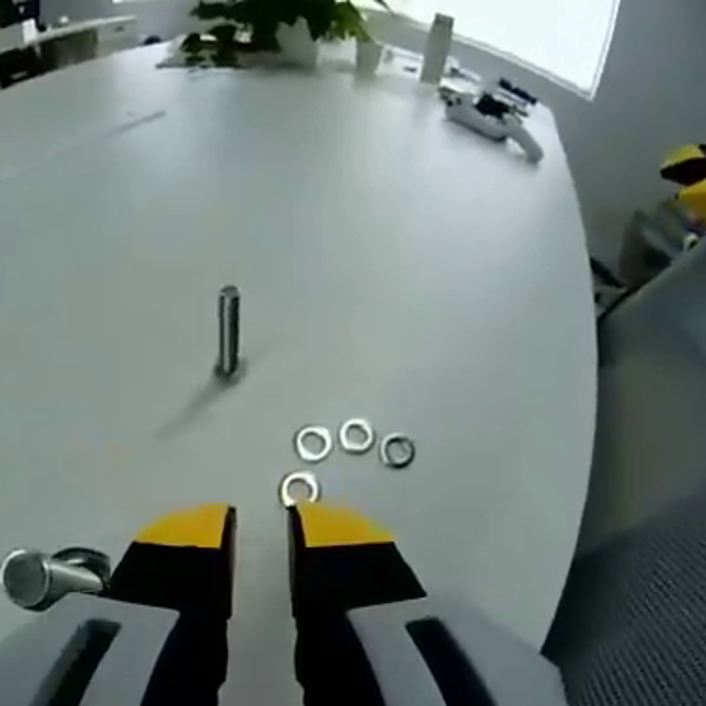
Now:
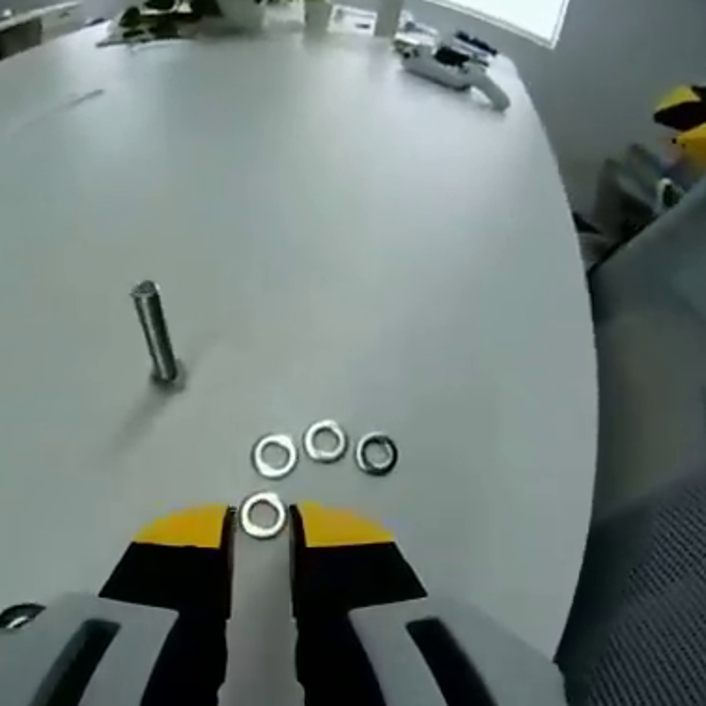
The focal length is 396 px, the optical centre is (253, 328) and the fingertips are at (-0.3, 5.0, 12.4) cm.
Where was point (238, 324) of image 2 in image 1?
[289, 333]
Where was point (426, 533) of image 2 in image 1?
[434, 524]
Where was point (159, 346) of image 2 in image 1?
[229, 342]
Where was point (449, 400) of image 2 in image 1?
[462, 413]
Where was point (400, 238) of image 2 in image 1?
[433, 274]
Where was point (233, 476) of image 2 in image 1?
[277, 457]
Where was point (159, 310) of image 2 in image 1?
[236, 312]
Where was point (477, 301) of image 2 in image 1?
[495, 333]
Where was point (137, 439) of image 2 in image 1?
[196, 421]
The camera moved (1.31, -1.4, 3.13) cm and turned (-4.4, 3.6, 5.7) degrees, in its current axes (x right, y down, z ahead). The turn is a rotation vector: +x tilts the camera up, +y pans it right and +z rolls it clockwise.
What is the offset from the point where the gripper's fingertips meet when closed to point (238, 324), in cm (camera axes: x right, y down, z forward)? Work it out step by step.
In image 1: (289, 333)
Lens distortion: small
Without the rotation = (289, 333) rotated by (4.4, -3.6, -5.7) degrees = (263, 300)
Parallax in x = 263 − 238 = 25 px
Pixels from centre = 263 − 253 = 10 px
Depth = (focal length × move right − pixels from centre × move ahead) / parallax = (396 × 1.31 − 10 × 3.13) / 25 = (518.76 − 31.3) / 25 = 487.46 / 25 = 19.5 cm
Right of the camera = (x − centre x) × depth / focal length = (238 − 253) × 19.5 / 396 = -0.7 cm
Down from the camera = (y − centre y) × depth / focal length = (324 − 328) × 19.5 / 396 = -0.2 cm
Offset = (right, down, depth) − fingertips = (-0.7, -0.2, 19.5) − (-0.3, 5.0, 12.4) = (-0.4, -5.2, 7.1) cm
Would the fingertips close on that exact spot? no
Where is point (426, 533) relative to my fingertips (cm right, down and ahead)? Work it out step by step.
In image 1: (434, 524)
Lens distortion: noticeable, but triangulation still works here
Without the rotation = (434, 524) rotated by (4.4, -3.6, -5.7) degrees = (415, 466)
Parallax in y = 466 − 533 = -67 px
Pixels from centre = 466 − 328 = 138 px
Depth = (focal length × move down − pixels from centre × move ahead) / parallax = (396 × (-1.4) − 138 × 3.13) / (-67) = (-554.4 − 431.94) / (-67) = -986.34 / (-67) = 14.7 cm
Right of the camera ≈ 7.7 cm
Down from the camera ≈ 9.1 cm
Offset = (right, down, depth) − fingertips = (7.7, 9.1, 14.7) − (-0.3, 5.0, 12.4) = (8.0, 4.1, 2.3) cm
Would the fingertips close on that exact spot? no
